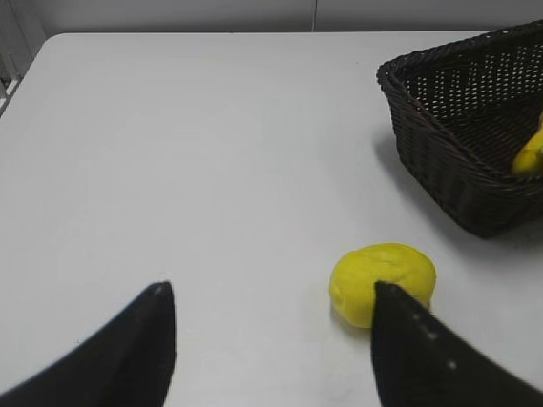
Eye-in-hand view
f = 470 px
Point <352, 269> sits 36 centimeters from the camera.
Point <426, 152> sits 44 centimeters from the camera.
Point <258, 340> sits 38 centimeters from the camera.
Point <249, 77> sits 63 centimeters from the camera.
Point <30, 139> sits 55 centimeters from the camera.
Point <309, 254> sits 44 centimeters from the camera.
